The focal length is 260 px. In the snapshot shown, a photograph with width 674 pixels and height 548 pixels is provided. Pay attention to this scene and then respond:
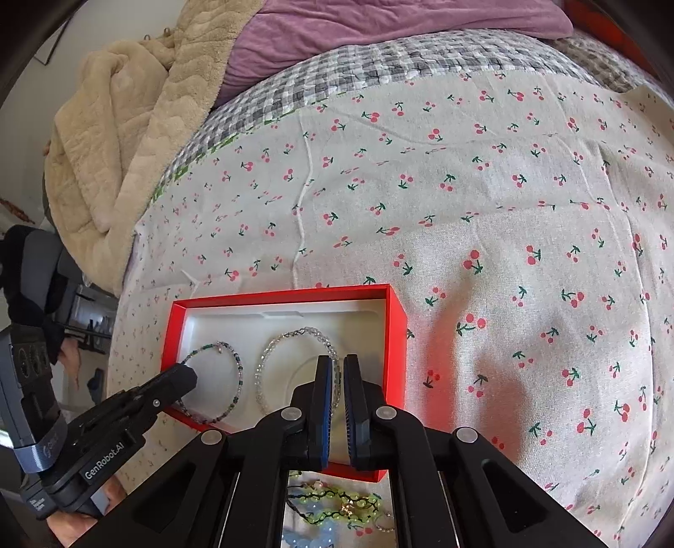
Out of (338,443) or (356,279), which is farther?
(356,279)

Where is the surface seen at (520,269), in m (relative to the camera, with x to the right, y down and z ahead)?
(0.116, -0.017, 0.136)

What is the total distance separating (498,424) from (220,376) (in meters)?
0.18

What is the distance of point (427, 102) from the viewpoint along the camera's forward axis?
191 millimetres

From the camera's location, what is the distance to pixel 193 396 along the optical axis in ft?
0.55

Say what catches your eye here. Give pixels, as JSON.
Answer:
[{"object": "green-blue beaded bracelet", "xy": [239, 370]}, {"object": "green bead string", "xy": [337, 503]}, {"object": "clear beaded bracelet", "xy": [261, 366]}]

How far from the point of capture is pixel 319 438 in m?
0.07

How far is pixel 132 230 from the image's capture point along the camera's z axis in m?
0.40

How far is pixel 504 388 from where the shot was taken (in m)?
0.12

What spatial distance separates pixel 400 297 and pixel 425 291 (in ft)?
0.06

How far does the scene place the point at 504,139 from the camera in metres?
0.15

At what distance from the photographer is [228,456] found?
6.1cm

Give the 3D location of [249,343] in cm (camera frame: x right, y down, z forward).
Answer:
(-5.8, 3.1, 16.2)

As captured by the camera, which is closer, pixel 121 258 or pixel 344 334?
pixel 344 334

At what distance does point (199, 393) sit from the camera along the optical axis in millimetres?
165

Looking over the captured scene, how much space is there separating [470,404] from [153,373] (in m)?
0.33

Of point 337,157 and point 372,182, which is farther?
point 337,157

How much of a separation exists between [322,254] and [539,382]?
0.563 feet
